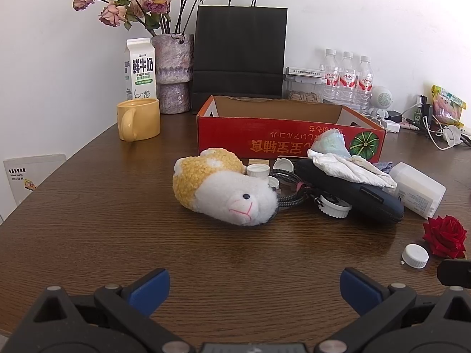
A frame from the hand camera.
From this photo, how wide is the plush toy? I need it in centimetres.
11.4
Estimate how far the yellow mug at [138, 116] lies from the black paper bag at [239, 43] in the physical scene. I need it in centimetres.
36.1
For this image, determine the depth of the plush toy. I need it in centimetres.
25.9
